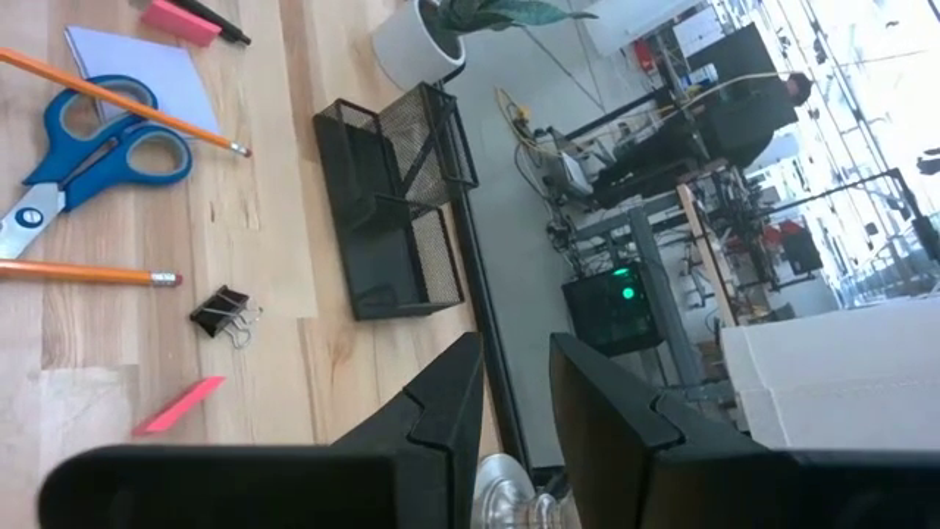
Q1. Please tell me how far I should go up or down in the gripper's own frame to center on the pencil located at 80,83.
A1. 2 inches up in the tool frame.

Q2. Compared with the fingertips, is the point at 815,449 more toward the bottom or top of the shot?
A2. The point at 815,449 is closer to the bottom edge than the fingertips.

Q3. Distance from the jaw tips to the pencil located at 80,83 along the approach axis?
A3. 8 inches more.

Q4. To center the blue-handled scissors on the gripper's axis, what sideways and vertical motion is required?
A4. 10 inches to the left and 0 inches up in the gripper's own frame.

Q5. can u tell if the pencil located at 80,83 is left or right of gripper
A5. The pencil located at 80,83? left.

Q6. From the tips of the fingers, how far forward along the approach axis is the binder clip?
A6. Around 8 inches forward.

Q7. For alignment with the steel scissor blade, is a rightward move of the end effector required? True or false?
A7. False.

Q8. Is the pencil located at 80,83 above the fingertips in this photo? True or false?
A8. True.

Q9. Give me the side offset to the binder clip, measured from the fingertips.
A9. Best guess: 7 inches to the left.

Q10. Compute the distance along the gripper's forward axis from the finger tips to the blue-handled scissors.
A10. Something like 7 inches.

